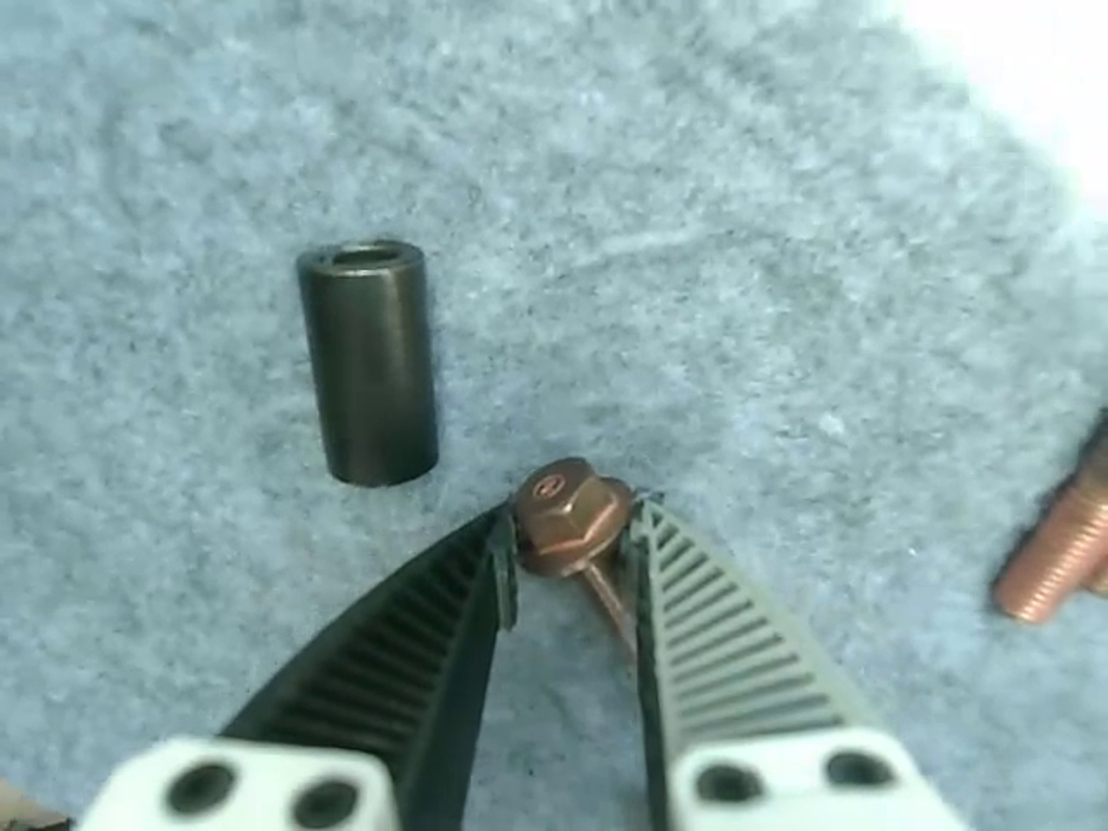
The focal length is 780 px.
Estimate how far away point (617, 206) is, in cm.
11.2
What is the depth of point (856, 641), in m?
0.143
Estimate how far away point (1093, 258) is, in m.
0.112
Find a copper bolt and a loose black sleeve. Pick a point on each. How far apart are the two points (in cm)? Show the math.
Copper bolt: at (568, 513), depth ≈ 11.5 cm
Loose black sleeve: at (367, 360), depth ≈ 11.0 cm
Offset across the image ≈ 3.6 cm
Depth offset = 11.5 - 11.0 = 0.5 cm
Distance = sqrt(offset across the image^2 + depth offset^2) = sqrt(3.6^2 + 0.5^2) = 3.6 cm
